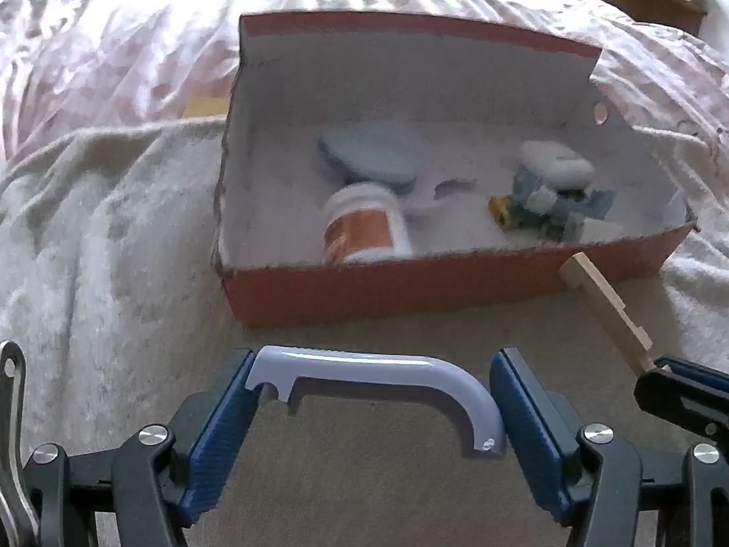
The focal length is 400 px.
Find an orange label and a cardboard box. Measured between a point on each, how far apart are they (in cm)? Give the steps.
Orange label: pixel (354, 232), depth ≈ 17.6 cm
Cardboard box: pixel (474, 88), depth ≈ 28.7 cm
Offset in the image plane ≈ 14.4 cm
Depth offset = 28.7 − 17.6 = 11.1 cm
Straight-line distance = √(offset in the image plane² + depth offset²) = √(14.4² + 11.1²) = 18.2 cm
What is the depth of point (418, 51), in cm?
25.6
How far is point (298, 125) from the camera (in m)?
0.28
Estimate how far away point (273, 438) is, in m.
0.15
